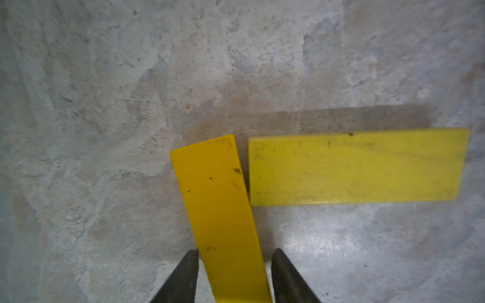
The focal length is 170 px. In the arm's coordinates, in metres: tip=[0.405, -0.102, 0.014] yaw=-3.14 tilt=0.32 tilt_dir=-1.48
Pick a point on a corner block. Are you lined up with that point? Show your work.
Corner block: pixel (354, 168)
Going straight down, the gripper lands at: (235, 254)
Gap right in the image: about 0.050 m
Gap up in the image: about 0.050 m
Image right, in the arm's axes = (cos(yaw), sin(yaw)) = (cos(-3.14), sin(-3.14)) = (-1.000, -0.002)
Image up, in the arm's axes = (-sin(yaw), cos(yaw)) = (0.002, -1.000)
Move = gap right * image right + gap up * image up = 0.050 * (-1.000, -0.002) + 0.050 * (0.002, -1.000) = (-0.050, -0.050) m
New position = tip + move = (0.405, -0.102) + (-0.050, -0.050) = (0.355, -0.152) m
Length of the move = sqrt((-0.050)^2 + (-0.050)^2) = 0.071 m
Lined up (within 0.02 m)? 0.071 >= 0.02, so no
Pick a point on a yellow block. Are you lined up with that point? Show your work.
Yellow block: pixel (220, 205)
Going straight down, the gripper lands at: (235, 254)
Gap right in the image: about -0.007 m
Gap up in the image: about 0.033 m
Image right, in the arm's axes = (cos(yaw), sin(yaw)) = (cos(-3.14), sin(-3.14)) = (-1.000, -0.002)
Image up, in the arm's axes = (-sin(yaw), cos(yaw)) = (0.002, -1.000)
Move = gap right * image right + gap up * image up = -0.007 * (-1.000, -0.002) + 0.033 * (0.002, -1.000) = (0.007, -0.033) m
New position = tip + move = (0.405, -0.102) + (0.007, -0.033) = (0.412, -0.135) m
Length of the move = sqrt(0.007^2 + (-0.033)^2) = 0.034 m
Lined up (within 0.02 m)? 0.034 >= 0.02, so no
